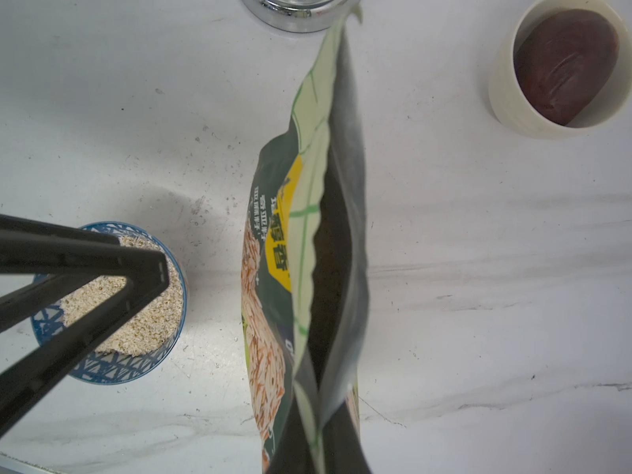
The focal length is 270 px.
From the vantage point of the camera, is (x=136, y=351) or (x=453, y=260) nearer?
(x=136, y=351)

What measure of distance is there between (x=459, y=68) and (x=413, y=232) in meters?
0.175

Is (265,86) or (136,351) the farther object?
(265,86)

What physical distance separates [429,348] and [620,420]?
22.3cm

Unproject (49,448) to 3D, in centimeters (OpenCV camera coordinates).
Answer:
(-25.0, 18.5, 25.1)

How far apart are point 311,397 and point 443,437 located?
0.296 meters

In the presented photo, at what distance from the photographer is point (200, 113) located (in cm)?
27.1

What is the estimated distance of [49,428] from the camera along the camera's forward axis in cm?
25.2

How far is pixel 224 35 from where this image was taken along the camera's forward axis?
0.906ft

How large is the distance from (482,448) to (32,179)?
516 mm

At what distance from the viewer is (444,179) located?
281 millimetres

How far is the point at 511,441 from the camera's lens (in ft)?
0.898

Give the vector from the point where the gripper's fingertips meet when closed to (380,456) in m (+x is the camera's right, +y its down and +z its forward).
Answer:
(0.063, 0.155, 0.171)

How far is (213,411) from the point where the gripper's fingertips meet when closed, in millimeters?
221

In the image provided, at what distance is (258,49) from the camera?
277 mm

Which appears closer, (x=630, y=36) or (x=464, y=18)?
(x=630, y=36)

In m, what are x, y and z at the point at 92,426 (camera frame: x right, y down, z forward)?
(-0.212, 0.168, 0.254)

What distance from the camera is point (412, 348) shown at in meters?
0.272

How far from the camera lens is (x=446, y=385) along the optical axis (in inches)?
10.72

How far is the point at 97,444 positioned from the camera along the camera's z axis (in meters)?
0.253

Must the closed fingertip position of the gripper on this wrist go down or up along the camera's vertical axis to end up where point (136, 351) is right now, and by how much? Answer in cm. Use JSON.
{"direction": "down", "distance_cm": 4.0}

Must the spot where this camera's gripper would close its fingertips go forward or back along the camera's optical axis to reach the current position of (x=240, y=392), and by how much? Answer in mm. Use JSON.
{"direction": "forward", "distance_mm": 166}

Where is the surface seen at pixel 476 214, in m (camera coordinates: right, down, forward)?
(0.172, -0.022, 0.281)

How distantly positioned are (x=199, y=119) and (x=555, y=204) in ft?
1.272

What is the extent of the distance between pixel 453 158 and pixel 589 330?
0.226m
